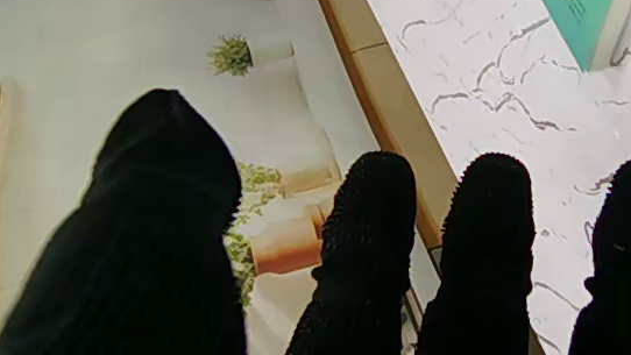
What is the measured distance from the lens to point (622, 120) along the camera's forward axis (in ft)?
0.81

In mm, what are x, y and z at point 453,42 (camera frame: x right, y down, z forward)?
(101, -98, 453)

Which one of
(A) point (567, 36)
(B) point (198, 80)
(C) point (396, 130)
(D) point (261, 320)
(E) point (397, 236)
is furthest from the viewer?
(B) point (198, 80)

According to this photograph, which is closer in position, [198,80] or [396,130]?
[396,130]

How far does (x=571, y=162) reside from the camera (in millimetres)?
308

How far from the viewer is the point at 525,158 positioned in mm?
367

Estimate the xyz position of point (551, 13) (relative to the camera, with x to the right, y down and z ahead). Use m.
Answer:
(0.108, -0.076, 0.277)

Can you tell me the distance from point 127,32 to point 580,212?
94.8 centimetres

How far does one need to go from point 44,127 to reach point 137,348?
1002mm

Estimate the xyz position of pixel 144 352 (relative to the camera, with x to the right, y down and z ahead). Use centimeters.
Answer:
(-1.6, 1.7, 6.5)

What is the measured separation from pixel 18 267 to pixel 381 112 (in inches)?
18.72

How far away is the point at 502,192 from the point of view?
0.12m

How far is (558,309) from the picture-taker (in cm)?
38.5

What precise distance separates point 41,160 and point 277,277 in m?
0.40

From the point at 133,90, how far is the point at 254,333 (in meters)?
0.47

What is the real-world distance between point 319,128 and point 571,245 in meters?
0.59

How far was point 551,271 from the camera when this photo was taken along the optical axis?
0.38 meters

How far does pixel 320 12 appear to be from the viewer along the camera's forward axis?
1076mm

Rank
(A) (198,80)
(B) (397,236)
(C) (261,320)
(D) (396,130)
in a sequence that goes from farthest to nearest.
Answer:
(A) (198,80) → (D) (396,130) → (C) (261,320) → (B) (397,236)

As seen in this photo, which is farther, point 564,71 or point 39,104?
point 39,104

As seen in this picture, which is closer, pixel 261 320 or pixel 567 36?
pixel 567 36

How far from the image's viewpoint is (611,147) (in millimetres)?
260

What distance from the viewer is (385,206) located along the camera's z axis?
125mm
